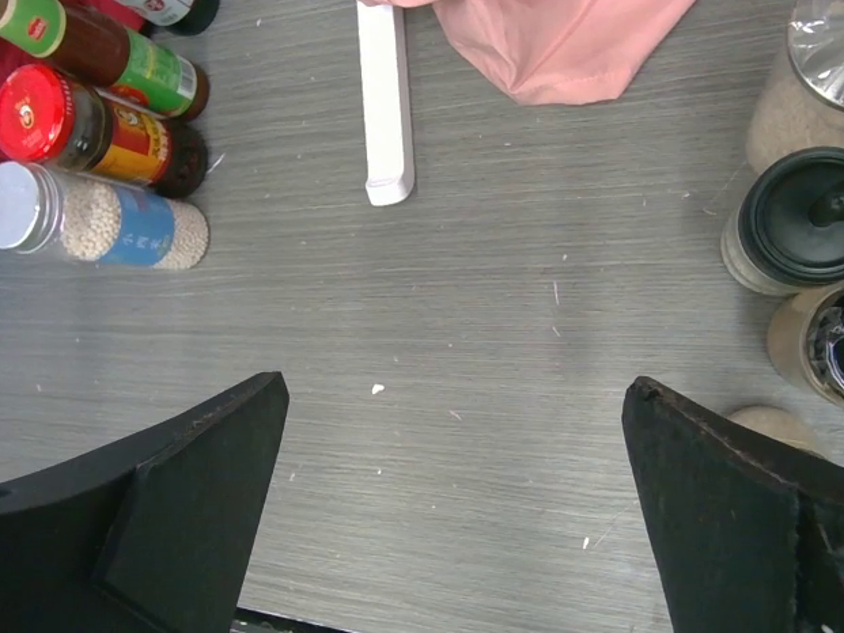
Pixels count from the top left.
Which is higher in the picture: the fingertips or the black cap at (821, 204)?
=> the black cap at (821, 204)
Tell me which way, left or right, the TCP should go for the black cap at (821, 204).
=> right
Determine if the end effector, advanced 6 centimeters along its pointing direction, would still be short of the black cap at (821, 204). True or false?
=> true
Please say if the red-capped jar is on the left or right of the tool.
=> left
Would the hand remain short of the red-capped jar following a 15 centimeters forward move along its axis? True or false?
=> true
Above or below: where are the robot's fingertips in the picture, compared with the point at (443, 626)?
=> above
